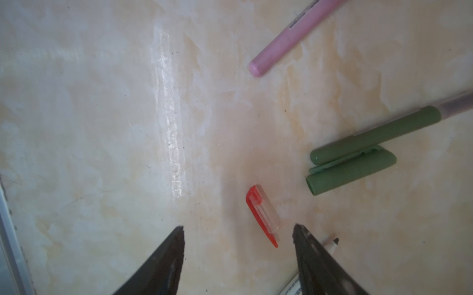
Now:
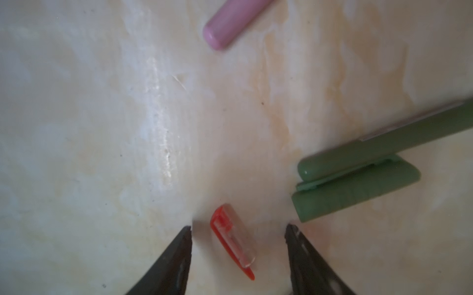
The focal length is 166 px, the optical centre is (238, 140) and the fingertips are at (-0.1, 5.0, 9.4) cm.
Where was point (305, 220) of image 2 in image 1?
[316, 194]
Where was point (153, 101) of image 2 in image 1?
[210, 109]
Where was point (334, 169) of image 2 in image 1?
[336, 155]
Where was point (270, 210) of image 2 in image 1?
[289, 189]
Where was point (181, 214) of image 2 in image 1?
[223, 193]
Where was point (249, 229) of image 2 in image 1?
[274, 205]
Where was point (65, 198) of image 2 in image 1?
[138, 180]
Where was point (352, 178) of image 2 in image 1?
[349, 162]
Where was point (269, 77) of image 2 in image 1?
[290, 93]
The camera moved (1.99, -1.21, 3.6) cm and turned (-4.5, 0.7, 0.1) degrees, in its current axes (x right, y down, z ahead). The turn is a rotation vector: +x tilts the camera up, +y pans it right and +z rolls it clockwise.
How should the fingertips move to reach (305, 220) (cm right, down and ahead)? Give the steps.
Same point in image 1: (316, 194)
Lens distortion: small
Corrected for the turn = (316, 194) rotated by (4.5, -0.7, -0.1) degrees = (312, 180)
Shift in y = 180 - 220 = -40 px
Pixels from centre = 180 - 140 = 40 px
Depth = (focal length * move down - pixels from centre * move ahead) / shift = (166 * (-1.21) - 40 * 3.6) / (-40) = (-200.86 - 144) / (-40) = -344.86 / (-40) = 8.6 cm
Right of the camera ~ 3.5 cm
Down from the camera ~ 3.9 cm
From the fingertips = (right, down, depth) - fingertips = (3.5, 3.9, 8.6) - (-0.1, 5.0, 9.4) = (3.6, -1.1, -0.8) cm
Between the fingers? maybe
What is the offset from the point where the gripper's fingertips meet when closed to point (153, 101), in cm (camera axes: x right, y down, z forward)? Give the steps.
Same point in image 1: (210, 109)
Lens distortion: small
Corrected for the turn = (210, 109) rotated by (4.5, -0.7, -0.1) degrees = (207, 95)
Shift in x = 207 - 153 = 54 px
Pixels from centre = 207 - 238 = -31 px
Depth = (focal length * move right - pixels from centre * move ahead) / shift = (166 * 1.99 - (-31) * 3.6) / 54 = (330.34 - (-111.6)) / 54 = 441.94 / 54 = 8.2 cm
Right of the camera = (x - centre x) * depth / focal length = (153 - 238) * 8.2 / 166 = -4.2 cm
Down from the camera = (y - centre y) * depth / focal length = (101 - 140) * 8.2 / 166 = -1.9 cm
From the fingertips = (right, down, depth) - fingertips = (-4.2, -1.9, 8.2) - (-0.1, 5.0, 9.4) = (-4.1, -6.9, -1.2) cm
Between the fingers? no
